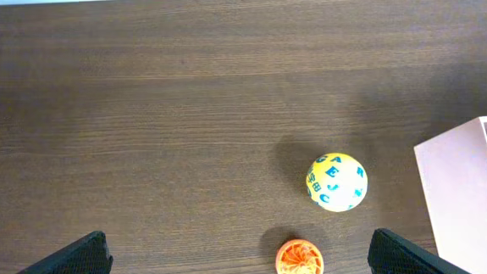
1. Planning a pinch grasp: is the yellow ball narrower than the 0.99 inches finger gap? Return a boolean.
false
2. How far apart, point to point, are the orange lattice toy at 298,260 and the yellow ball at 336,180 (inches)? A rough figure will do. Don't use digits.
four inches
